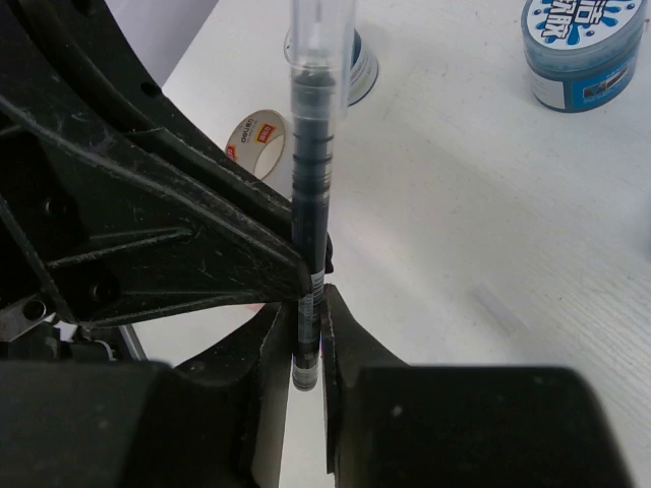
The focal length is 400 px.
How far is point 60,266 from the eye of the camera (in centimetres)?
11.4

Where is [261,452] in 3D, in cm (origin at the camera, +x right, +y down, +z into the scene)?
(-1.5, 4.6, 9.0)

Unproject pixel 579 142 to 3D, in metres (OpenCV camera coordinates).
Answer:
(0.180, -0.076, 0.280)

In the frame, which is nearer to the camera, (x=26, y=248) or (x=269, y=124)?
(x=26, y=248)

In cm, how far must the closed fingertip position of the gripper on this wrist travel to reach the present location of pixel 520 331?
19.1

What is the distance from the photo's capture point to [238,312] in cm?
41.6

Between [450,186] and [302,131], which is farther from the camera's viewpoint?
[450,186]

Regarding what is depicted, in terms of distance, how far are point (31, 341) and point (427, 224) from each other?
16.21 inches

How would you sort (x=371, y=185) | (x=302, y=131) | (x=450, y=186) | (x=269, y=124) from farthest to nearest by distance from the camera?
(x=269, y=124) > (x=371, y=185) > (x=450, y=186) > (x=302, y=131)

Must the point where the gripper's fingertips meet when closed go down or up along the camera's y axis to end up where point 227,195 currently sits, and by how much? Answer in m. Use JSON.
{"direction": "up", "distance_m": 0.033}

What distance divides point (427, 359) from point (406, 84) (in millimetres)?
245

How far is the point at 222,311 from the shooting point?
42.9 centimetres

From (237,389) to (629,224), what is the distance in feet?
0.936

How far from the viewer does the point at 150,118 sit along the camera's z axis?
121 millimetres

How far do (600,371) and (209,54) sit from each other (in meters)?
0.575

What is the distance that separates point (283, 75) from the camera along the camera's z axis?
0.461 m

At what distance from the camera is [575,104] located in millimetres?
275

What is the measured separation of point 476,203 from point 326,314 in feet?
0.772

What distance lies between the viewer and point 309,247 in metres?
0.110

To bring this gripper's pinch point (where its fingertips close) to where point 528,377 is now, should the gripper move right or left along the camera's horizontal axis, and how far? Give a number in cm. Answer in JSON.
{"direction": "right", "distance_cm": 2.4}

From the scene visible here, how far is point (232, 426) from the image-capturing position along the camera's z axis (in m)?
0.062

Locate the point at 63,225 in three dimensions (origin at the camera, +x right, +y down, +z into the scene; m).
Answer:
(-0.076, -0.007, 0.114)

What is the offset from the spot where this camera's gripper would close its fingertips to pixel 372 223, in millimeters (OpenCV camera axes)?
(48, -40, 205)

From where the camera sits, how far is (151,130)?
0.120 metres

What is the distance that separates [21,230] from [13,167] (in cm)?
1.7

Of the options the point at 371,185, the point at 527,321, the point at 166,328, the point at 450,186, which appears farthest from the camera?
the point at 166,328

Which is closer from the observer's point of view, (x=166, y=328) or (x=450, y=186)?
(x=450, y=186)
